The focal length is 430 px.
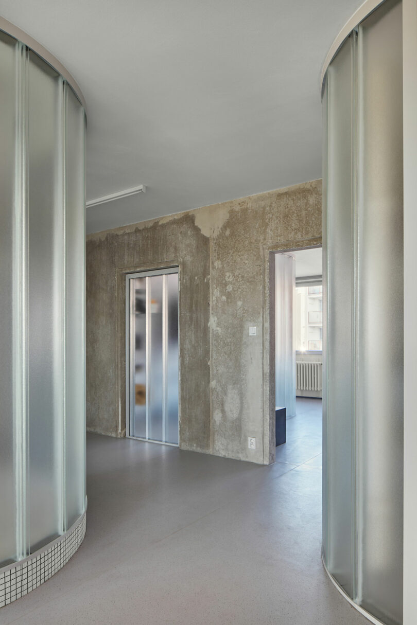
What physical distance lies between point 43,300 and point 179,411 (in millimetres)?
3284

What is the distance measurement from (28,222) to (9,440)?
45.4 inches

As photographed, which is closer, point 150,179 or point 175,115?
point 175,115

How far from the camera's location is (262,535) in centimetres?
302

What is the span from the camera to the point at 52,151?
8.36 ft

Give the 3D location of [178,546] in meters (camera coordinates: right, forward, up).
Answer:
(-0.20, 2.85, -1.54)

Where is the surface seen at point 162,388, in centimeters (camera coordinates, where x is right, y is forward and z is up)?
(-61, 574, -101)

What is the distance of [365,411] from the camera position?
2.09 metres

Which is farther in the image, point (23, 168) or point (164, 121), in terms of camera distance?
point (164, 121)

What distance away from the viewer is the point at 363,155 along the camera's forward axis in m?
2.14

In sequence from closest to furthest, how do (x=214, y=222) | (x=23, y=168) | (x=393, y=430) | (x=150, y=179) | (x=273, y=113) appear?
(x=393, y=430) → (x=23, y=168) → (x=273, y=113) → (x=150, y=179) → (x=214, y=222)

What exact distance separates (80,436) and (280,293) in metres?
5.28

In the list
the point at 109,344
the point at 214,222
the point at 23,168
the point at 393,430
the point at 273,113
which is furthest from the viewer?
the point at 109,344

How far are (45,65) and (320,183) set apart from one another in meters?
2.83

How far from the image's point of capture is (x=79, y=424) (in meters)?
2.84

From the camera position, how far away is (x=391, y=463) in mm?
1976

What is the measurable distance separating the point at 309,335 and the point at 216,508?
24.6 ft

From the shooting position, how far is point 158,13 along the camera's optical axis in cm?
215

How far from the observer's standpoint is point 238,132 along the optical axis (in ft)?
11.1

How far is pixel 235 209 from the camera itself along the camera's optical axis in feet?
16.5

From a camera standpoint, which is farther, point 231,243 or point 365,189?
point 231,243

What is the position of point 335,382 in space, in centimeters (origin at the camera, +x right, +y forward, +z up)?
(70, 237, -38)

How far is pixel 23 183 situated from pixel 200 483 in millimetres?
3045
